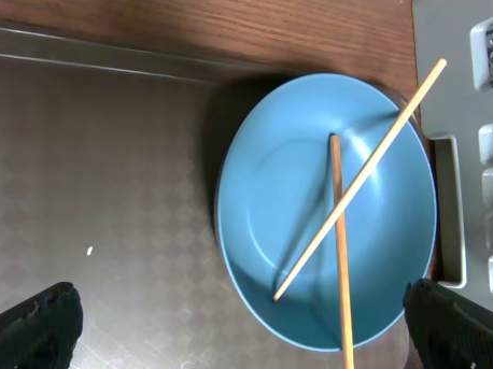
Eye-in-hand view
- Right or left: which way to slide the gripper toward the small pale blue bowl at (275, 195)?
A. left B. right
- B
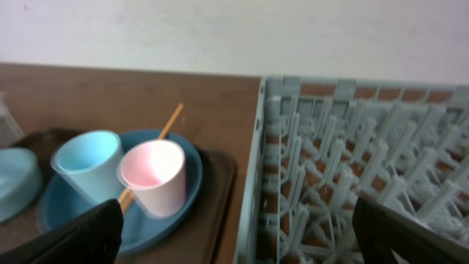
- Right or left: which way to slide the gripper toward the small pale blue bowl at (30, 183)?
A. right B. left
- B
